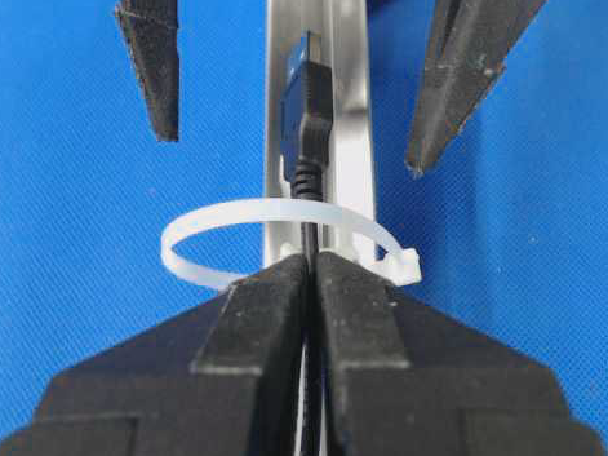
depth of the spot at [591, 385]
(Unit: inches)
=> 8.8
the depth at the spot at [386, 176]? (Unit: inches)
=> 9.9
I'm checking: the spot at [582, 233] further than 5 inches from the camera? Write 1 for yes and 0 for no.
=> 1
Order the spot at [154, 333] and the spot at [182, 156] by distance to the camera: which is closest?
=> spot at [154, 333]
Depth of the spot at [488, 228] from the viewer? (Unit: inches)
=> 9.6
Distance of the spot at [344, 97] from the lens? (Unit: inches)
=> 9.1
